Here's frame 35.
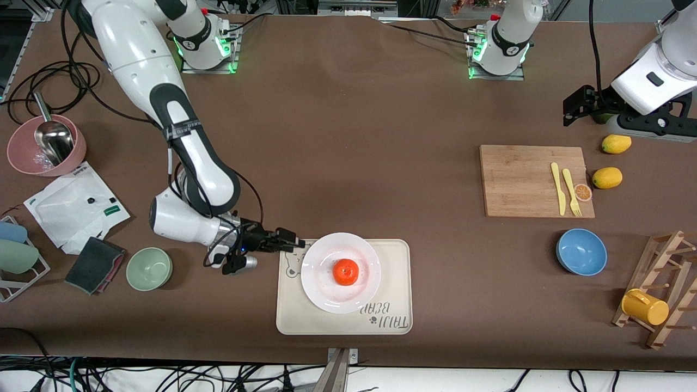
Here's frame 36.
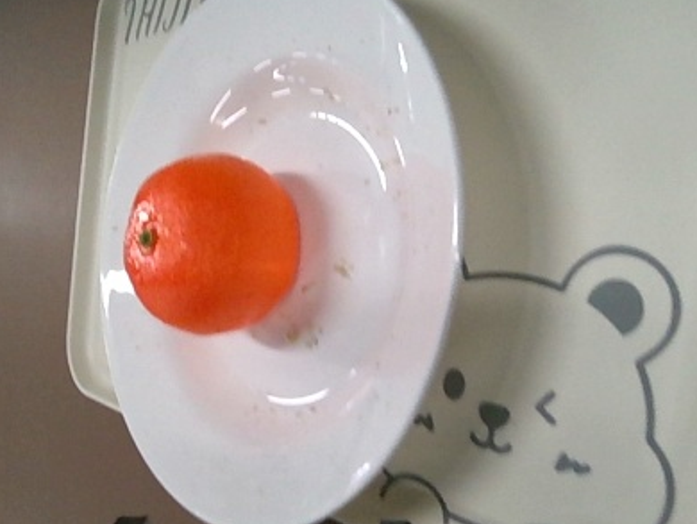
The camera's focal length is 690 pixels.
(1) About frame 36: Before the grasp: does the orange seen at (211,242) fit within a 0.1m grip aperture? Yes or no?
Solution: Yes.
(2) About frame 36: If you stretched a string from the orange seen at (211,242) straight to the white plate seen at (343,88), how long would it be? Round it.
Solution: 0.08m.
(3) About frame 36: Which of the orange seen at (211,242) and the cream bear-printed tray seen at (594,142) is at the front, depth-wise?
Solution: The cream bear-printed tray.
